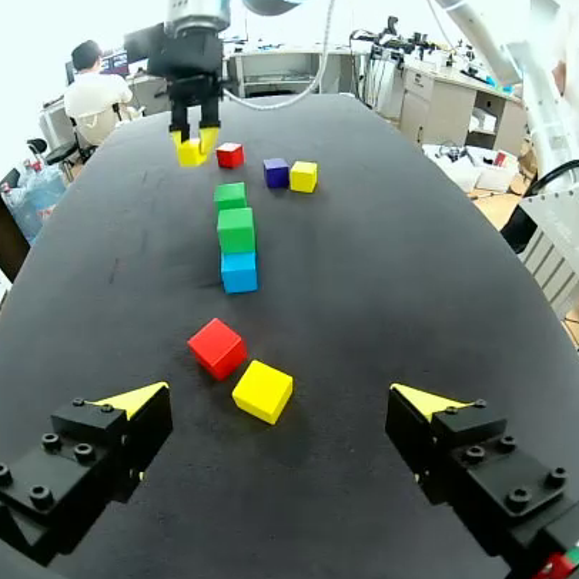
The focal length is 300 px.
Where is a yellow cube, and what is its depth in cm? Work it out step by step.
Location: (261, 392)
Endpoints: (240, 379), (286, 402)
Apparent size = √((286 - 240)² + (402 - 379)²) = 51 px
Real size ≈ 3.5 cm
Depth = focal length × real size / apparent size = 300 × 3.5 / 51 = 20.6 cm
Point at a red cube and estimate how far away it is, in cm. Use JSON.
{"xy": [217, 347], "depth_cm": 21.5}
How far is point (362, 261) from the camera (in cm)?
30.4
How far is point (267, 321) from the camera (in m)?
0.261
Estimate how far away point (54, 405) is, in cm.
20.1
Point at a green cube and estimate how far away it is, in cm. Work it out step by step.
Location: (237, 221)
Endpoints: (233, 208), (238, 252)
Apparent size = √((238 - 233)² + (252 - 208)²) = 44 px
Real size ≈ 4.1 cm
Depth = focal length × real size / apparent size = 300 × 4.1 / 44 = 28.0 cm
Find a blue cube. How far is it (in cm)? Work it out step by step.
Location: (237, 265)
Endpoints: (238, 254), (240, 291)
Apparent size = √((240 - 238)² + (291 - 254)²) = 37 px
Real size ≈ 3.4 cm
Depth = focal length × real size / apparent size = 300 × 3.4 / 37 = 27.6 cm
